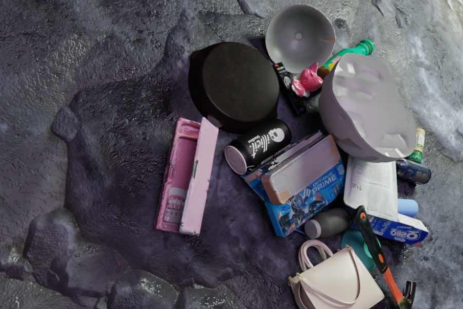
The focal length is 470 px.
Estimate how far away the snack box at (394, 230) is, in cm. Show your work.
Endpoints: (368, 215), (428, 233)
Physical size ≈ 16.0 cm
Apparent size = sqrt((428 - 368)^2 + (233 - 215)^2) = 63 px
Distance from the camera = focal length * physical size / apparent size = 470 * 16.0 / 63 = 119.4 cm
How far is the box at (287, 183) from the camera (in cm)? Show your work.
Endpoints: (264, 205), (341, 158)
Physical size ≈ 20.9 cm
Apparent size = sqrt((341 - 264)^2 + (205 - 158)^2) = 90 px
Distance from the camera = focal length * physical size / apparent size = 470 * 20.9 / 90 = 109.1 cm
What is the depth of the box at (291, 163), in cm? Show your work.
Endpoints: (257, 193), (334, 141)
Physical size ≈ 20.9 cm
Apparent size = sqrt((334 - 257)^2 + (193 - 141)^2) = 93 px
Distance from the camera = focal length * physical size / apparent size = 470 * 20.9 / 93 = 105.6 cm
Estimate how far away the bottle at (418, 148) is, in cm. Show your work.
Endpoints: (424, 129), (413, 162)
Physical size ≈ 9.7 cm
Apparent size = sqrt((424 - 413)^2 + (162 - 129)^2) = 35 px
Distance from the camera = focal length * physical size / apparent size = 470 * 9.7 / 35 = 130.3 cm
